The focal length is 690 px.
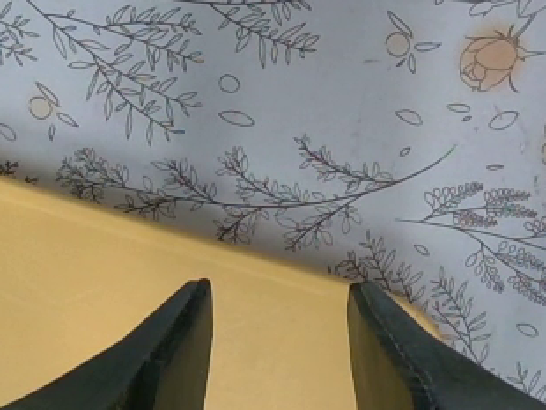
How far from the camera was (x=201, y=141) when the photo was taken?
0.23 m

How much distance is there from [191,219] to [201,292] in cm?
9.6

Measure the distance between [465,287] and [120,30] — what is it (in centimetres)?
14.2

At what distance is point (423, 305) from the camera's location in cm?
23.5

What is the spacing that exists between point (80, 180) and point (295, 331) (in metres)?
0.09

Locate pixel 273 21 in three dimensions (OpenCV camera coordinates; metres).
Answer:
(0.000, -0.058, 0.219)

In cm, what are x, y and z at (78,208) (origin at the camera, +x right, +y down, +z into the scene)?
(-6.3, 0.1, 22.6)

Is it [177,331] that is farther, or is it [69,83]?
[69,83]

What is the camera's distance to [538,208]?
228mm

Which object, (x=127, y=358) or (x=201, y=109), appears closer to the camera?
(x=127, y=358)

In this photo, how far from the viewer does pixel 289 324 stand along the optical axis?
236mm

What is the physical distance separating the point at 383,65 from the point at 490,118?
3.9cm

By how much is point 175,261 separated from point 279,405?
63 mm

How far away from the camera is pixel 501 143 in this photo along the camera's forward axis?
225 mm

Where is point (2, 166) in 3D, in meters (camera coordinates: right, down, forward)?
(-0.089, -0.013, 0.229)

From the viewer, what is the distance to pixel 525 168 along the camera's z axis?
0.23 m

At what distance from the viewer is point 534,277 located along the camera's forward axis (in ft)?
0.76

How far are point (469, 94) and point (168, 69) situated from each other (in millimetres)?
97

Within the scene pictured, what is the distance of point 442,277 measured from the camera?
0.23m

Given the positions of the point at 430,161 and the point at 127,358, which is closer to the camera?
the point at 127,358

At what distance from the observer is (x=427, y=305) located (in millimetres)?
235
